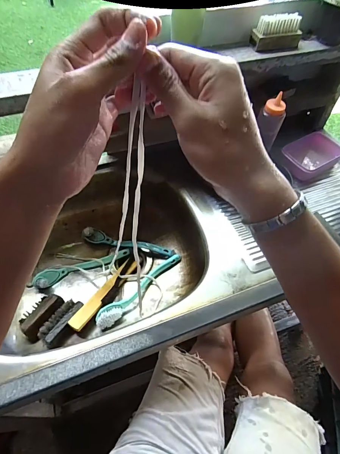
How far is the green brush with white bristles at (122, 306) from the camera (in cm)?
64.9
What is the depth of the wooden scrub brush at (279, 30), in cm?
59.0
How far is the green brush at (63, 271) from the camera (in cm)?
68.5
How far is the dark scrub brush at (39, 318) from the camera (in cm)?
60.2
